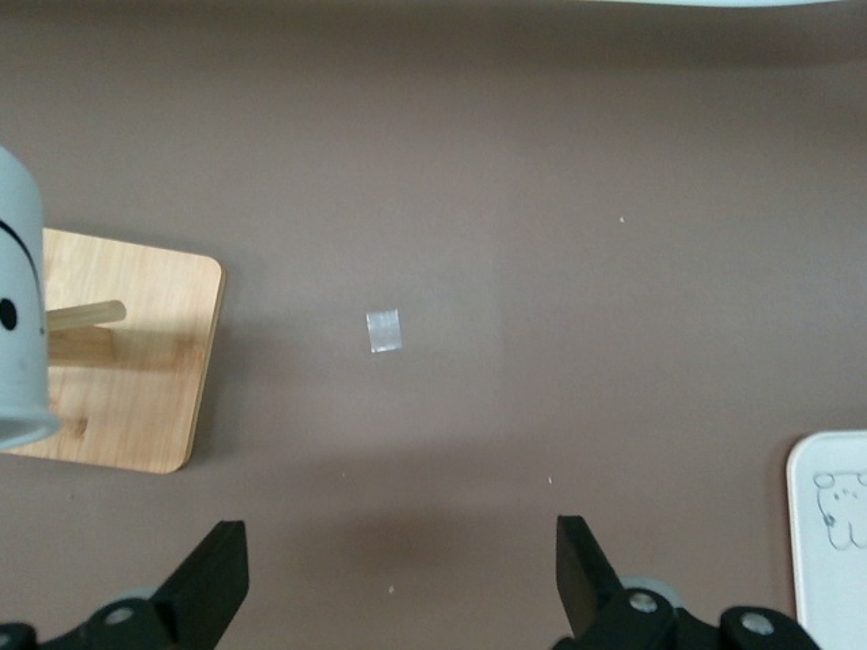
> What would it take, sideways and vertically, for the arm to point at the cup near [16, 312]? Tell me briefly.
You'd go 4.3 inches left and 2.7 inches up.
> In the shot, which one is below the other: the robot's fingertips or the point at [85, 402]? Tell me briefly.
In the shot, the robot's fingertips are below the point at [85, 402].
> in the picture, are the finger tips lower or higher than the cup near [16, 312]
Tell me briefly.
The finger tips are lower in the picture.
